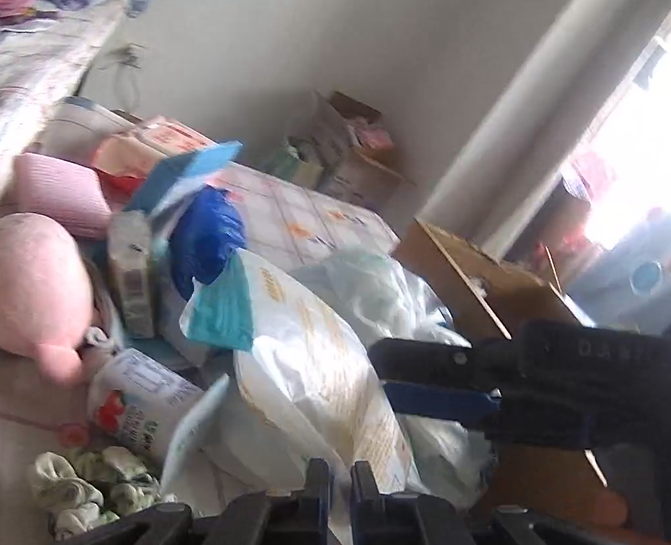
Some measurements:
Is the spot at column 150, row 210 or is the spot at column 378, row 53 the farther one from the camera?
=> the spot at column 378, row 53
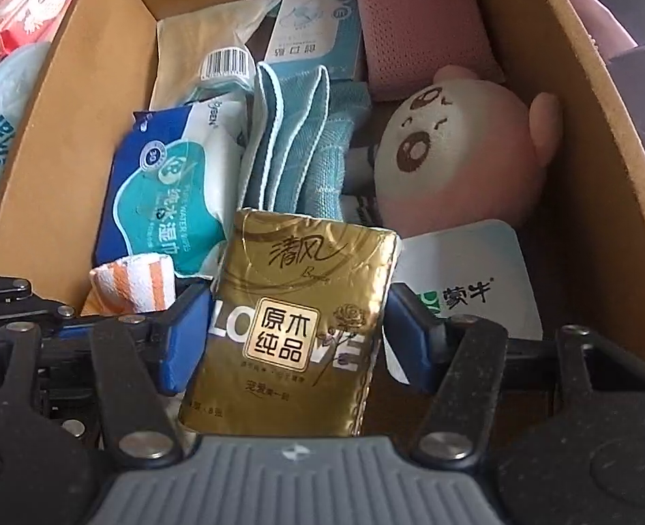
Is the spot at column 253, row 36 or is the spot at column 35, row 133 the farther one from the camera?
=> the spot at column 253, row 36
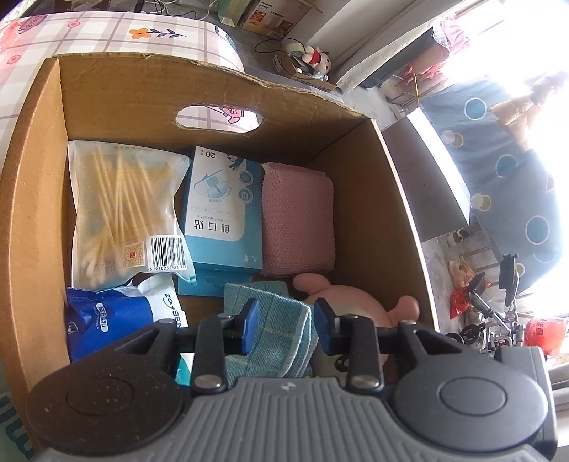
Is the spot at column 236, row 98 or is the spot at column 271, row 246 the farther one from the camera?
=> the spot at column 271, row 246
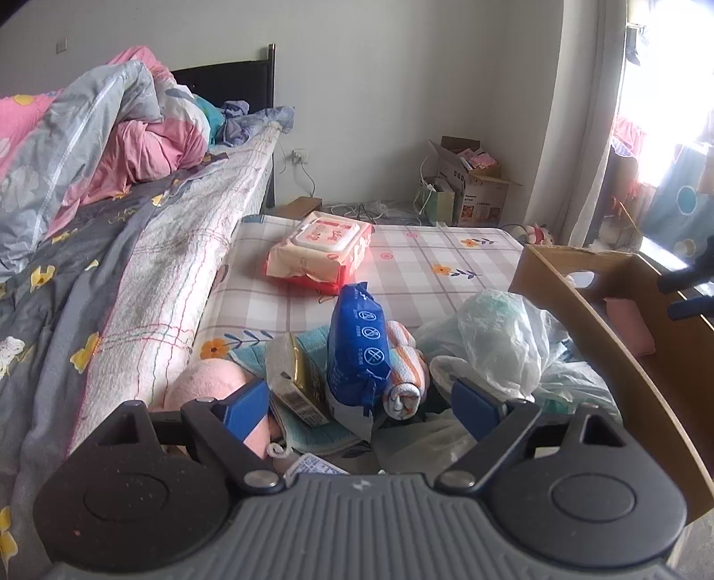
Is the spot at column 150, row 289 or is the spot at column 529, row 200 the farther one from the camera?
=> the spot at column 529, row 200
